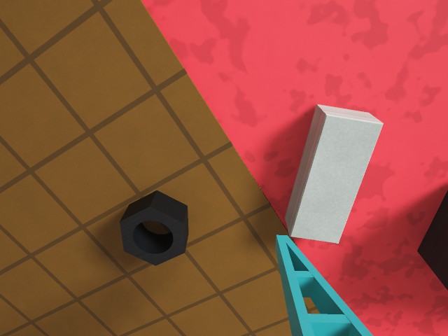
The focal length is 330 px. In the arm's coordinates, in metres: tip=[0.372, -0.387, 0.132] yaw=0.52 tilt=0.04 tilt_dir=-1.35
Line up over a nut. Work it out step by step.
Nut: at (150, 240)
Where the gripper would land: (150, 188)
Error right in the picture ≈ 0.000 m
Error up in the picture ≈ -0.023 m
Picture right, in the arm's axes = (cos(yaw), sin(yaw)) = (cos(0.52), sin(0.52)) = (0.868, 0.497)
Picture up, in the arm's axes = (-sin(yaw), cos(yaw)) = (-0.497, 0.868)
Move = error right · picture right + error up · picture up = 0.000 · (0.868, 0.497) + (-0.023) · (-0.497, 0.868) = (0.011, -0.020) m
Goal = tip + move = (0.372, -0.387) + (0.011, -0.020) = (0.383, -0.407) m
Distance to move = √(0.011² + (-0.020)²) = 0.023 m
Lined up to begin with (within 0.02 m)? 0.023 ≥ 0.02, so no
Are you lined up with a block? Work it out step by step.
Block: at (331, 172)
Where the gripper would land: (150, 188)
Error right in the picture ≈ 0.070 m
Error up in the picture ≈ 0.016 m
Picture right, in the arm's axes = (cos(yaw), sin(yaw)) = (cos(0.52), sin(0.52)) = (0.868, 0.497)
Picture up, in the arm's axes = (-sin(yaw), cos(yaw)) = (-0.497, 0.868)
Move = error right · picture right + error up · picture up = 0.070 · (0.868, 0.497) + 0.016 · (-0.497, 0.868) = (0.053, 0.049) m
Goal = tip + move = (0.372, -0.387) + (0.053, 0.049) = (0.425, -0.338) m
Distance to move = √(0.053² + 0.049²) = 0.072 m
Lined up (within 0.02 m)? 0.072 ≥ 0.02, so no
